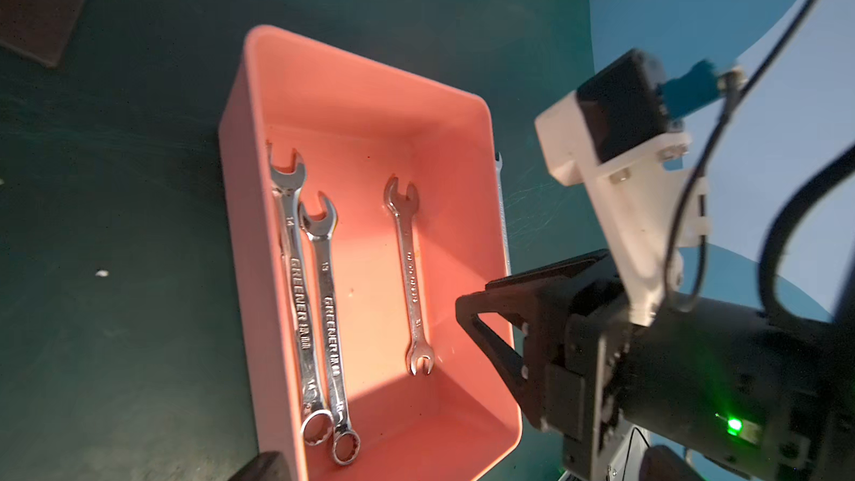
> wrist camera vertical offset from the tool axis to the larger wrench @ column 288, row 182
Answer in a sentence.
According to the wrist camera, the larger wrench @ column 288, row 182 sits relative to the claw's center line at 1.3 cm up.
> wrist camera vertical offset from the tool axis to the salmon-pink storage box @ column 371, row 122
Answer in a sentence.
According to the wrist camera, the salmon-pink storage box sits relative to the claw's center line at 4.0 cm up.
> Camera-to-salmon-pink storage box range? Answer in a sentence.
The depth of the salmon-pink storage box is 25.0 cm.
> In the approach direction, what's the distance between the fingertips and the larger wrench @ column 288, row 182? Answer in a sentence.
The axial distance from the jaws to the larger wrench @ column 288, row 182 is 15.0 cm.
